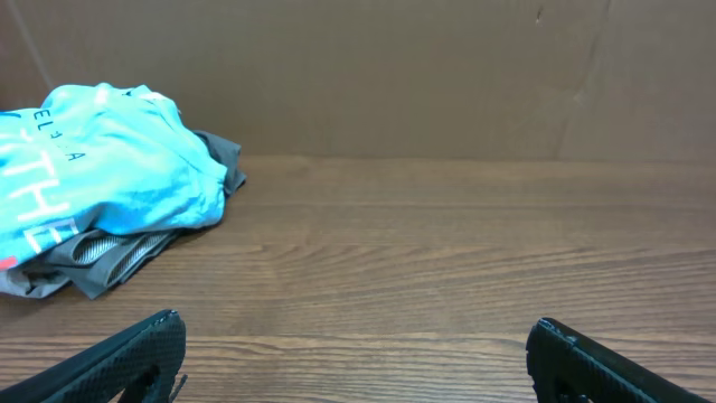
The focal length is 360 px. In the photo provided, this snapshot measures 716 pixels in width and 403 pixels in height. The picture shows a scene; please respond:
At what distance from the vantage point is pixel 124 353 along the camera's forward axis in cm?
7.1

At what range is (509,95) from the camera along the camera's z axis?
22.27 inches

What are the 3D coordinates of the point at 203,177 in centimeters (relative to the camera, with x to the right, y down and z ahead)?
(-17.4, -2.8, 40.2)

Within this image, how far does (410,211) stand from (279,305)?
0.214 meters

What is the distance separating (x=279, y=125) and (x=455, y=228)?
1.057 ft

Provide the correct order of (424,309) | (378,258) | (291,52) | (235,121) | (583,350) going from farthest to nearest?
(235,121), (291,52), (378,258), (424,309), (583,350)

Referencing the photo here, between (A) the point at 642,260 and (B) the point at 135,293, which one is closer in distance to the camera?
(B) the point at 135,293

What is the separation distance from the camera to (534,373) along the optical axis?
0.306 ft

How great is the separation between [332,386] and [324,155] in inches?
16.20

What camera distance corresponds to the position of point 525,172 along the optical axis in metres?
0.577

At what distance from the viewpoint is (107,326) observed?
30.1cm

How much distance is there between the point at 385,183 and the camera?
536mm

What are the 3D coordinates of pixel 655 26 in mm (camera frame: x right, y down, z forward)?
(427, -255, 519)

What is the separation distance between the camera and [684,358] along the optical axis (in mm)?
286

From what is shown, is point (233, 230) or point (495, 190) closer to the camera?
point (233, 230)

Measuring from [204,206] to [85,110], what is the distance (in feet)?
0.517

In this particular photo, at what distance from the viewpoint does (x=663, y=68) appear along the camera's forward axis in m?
0.552

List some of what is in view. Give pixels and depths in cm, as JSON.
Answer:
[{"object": "grey garments", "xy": [123, 254], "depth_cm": 33.2}, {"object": "brown wall", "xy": [448, 67], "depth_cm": 54.0}, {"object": "light blue T-shirt", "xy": [112, 167], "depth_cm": 32.6}]
